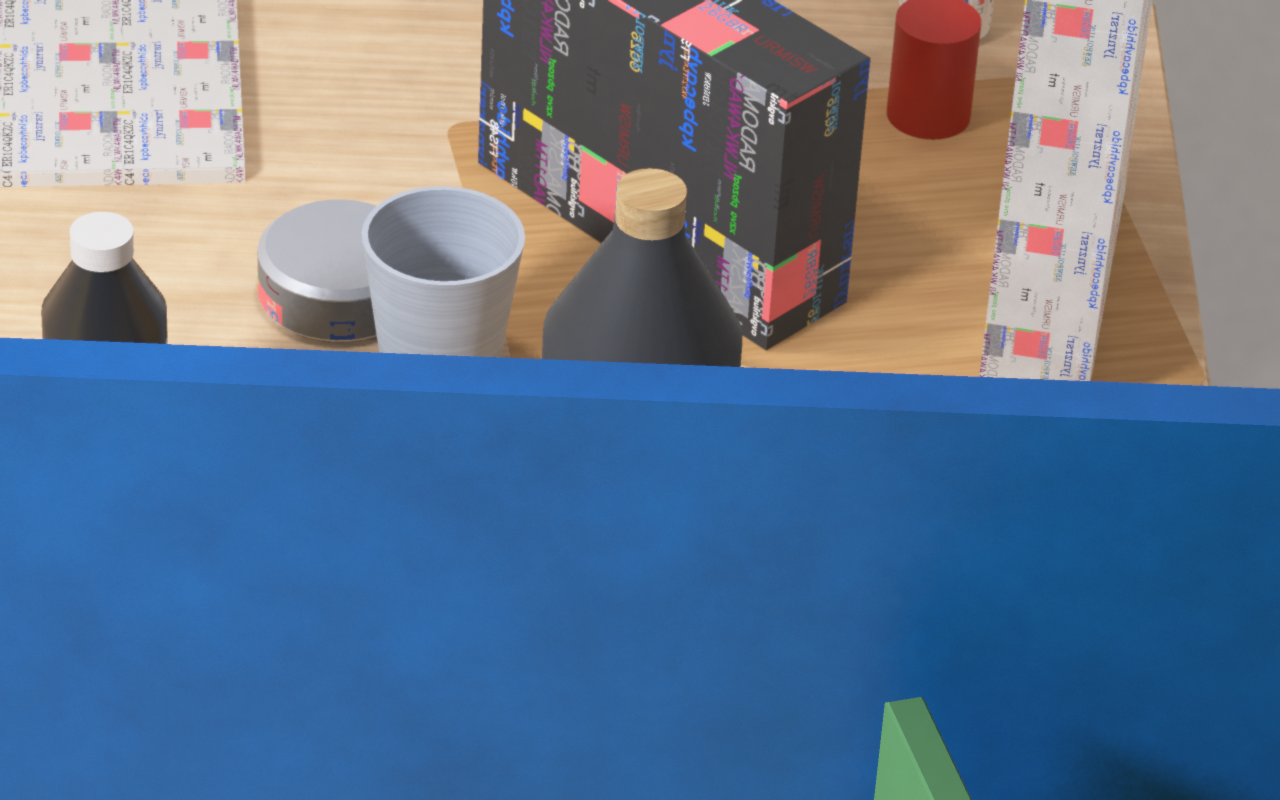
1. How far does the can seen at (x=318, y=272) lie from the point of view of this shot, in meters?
Around 2.35 m.
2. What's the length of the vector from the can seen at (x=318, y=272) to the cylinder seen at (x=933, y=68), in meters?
Around 0.37 m.
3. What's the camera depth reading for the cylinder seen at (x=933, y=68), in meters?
Around 2.49 m.
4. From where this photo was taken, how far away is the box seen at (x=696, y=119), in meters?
Around 2.33 m.
